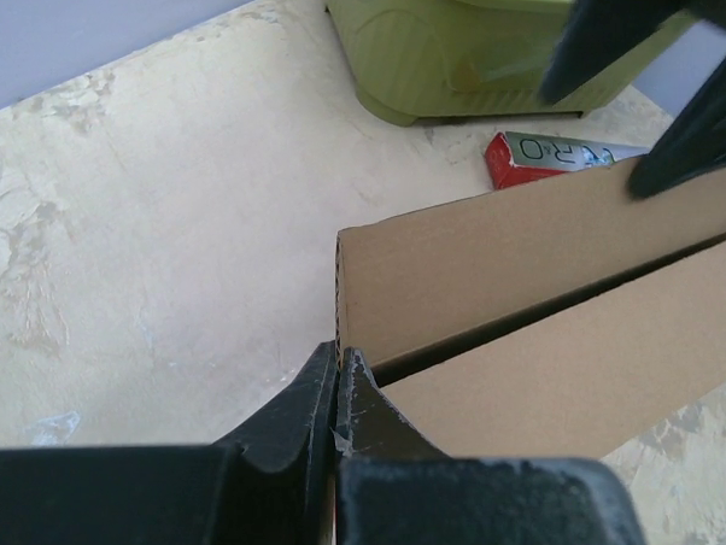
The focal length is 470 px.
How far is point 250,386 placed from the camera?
1.120ft

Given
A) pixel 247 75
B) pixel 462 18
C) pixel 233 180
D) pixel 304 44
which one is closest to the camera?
pixel 462 18

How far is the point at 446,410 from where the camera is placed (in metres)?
0.173

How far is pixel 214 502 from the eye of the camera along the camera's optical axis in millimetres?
35

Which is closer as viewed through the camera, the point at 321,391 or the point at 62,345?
the point at 321,391

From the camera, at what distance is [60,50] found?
1.308ft

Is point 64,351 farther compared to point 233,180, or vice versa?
point 233,180

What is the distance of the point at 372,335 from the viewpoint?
17.4 cm

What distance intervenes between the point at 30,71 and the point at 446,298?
16.26 inches

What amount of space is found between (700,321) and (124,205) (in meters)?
0.396

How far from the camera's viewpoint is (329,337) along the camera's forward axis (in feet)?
1.227

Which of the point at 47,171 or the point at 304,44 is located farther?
the point at 304,44

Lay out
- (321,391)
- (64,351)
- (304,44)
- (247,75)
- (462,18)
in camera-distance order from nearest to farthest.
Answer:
(321,391) → (64,351) → (462,18) → (247,75) → (304,44)

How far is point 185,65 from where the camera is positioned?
460 mm

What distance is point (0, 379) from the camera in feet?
0.997

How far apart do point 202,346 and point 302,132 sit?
0.755 ft

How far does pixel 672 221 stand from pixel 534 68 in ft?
0.909

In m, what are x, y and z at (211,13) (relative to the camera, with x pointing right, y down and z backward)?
(-0.159, -0.272, -0.495)

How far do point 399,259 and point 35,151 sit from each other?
364 mm

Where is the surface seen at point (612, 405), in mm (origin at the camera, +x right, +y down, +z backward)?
(104, 56, -193)

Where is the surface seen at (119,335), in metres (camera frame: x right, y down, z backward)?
(-0.173, 0.045, -0.334)

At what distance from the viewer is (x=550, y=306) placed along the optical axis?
21.2cm

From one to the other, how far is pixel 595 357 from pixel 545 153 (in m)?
0.327
